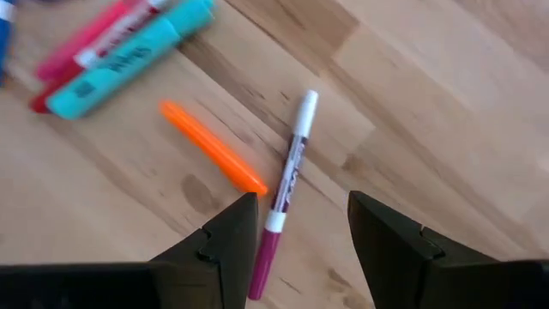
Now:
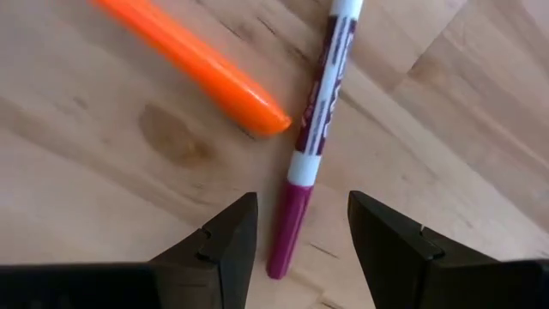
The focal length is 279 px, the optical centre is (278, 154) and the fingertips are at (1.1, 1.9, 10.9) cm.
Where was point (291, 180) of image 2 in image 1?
[267, 228]
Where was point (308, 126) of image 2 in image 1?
[277, 194]
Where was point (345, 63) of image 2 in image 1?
[300, 159]
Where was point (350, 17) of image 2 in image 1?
[301, 135]
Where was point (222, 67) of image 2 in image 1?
[229, 155]
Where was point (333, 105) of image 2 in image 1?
[292, 182]
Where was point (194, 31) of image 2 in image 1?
[219, 137]
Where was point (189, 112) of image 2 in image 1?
[211, 181]
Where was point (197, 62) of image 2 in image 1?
[215, 151]
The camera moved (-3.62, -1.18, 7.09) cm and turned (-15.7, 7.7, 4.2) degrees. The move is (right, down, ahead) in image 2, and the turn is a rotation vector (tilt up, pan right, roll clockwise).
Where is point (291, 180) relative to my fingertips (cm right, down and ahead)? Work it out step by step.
Same point in image 1: (267, 228)
Lens distortion: small
Without the rotation = (267, 228) rotated by (15.7, -7.7, -4.2) degrees = (232, 152)
Disparity in x = 232 - 291 = -59 px
Pixels from centre = 232 - 278 = -46 px
Depth = (focal length * move right - pixels from centre * move ahead) / disparity = (279 * (-3.62) - (-46) * 7.09) / (-59) = (-1009.98 - (-326.14)) / (-59) = -683.84 / (-59) = 11.6 cm
Right of the camera = (x - centre x) * depth / focal length = (291 - 278) * 11.6 / 279 = 0.5 cm
Down from the camera = (y - centre y) * depth / focal length = (180 - 154) * 11.6 / 279 = 1.1 cm
From the fingertips = (right, down, depth) - fingertips = (0.5, 1.1, 11.6) - (1.1, 1.9, 10.9) = (-0.6, -0.8, 0.7) cm
Would the fingertips close on that exact spot? maybe
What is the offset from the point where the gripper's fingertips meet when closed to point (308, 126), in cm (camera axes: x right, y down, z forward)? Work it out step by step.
Same point in image 1: (277, 194)
Lens distortion: small
Without the rotation = (277, 194) rotated by (15.7, -7.7, -4.2) degrees = (239, 118)
Disparity in x = 239 - 308 = -69 px
Pixels from centre = 239 - 278 = -39 px
Depth = (focal length * move right - pixels from centre * move ahead) / disparity = (279 * (-3.62) - (-39) * 7.09) / (-69) = (-1009.98 - (-276.51)) / (-69) = -733.47 / (-69) = 10.6 cm
Right of the camera = (x - centre x) * depth / focal length = (308 - 278) * 10.6 / 279 = 1.1 cm
Down from the camera = (y - centre y) * depth / focal length = (126 - 154) * 10.6 / 279 = -1.1 cm
From the fingertips = (right, down, depth) - fingertips = (1.1, -1.1, 10.6) - (1.1, 1.9, 10.9) = (0.0, -3.0, -0.3) cm
Would the fingertips close on that exact spot? no
